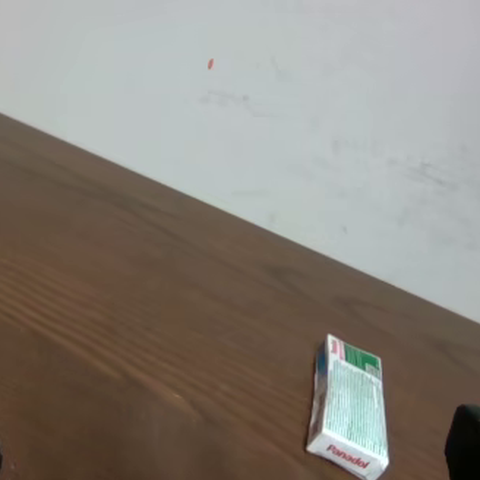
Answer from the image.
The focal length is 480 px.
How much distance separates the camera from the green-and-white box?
327 millimeters
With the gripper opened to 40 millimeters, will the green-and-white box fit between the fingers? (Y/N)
N
